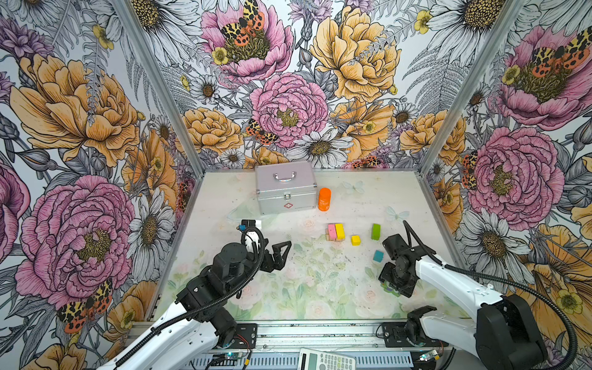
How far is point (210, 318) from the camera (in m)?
0.652
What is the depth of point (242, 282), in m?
0.575
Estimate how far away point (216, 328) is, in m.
0.638
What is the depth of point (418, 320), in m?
0.651
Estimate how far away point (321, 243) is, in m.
0.970
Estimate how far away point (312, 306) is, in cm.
81.7
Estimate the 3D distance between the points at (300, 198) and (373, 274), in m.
0.412
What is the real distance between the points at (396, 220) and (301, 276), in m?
0.491
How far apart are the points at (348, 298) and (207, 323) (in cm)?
46.8
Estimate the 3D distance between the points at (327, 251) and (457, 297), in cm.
50.3
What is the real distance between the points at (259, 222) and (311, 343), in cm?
43.8
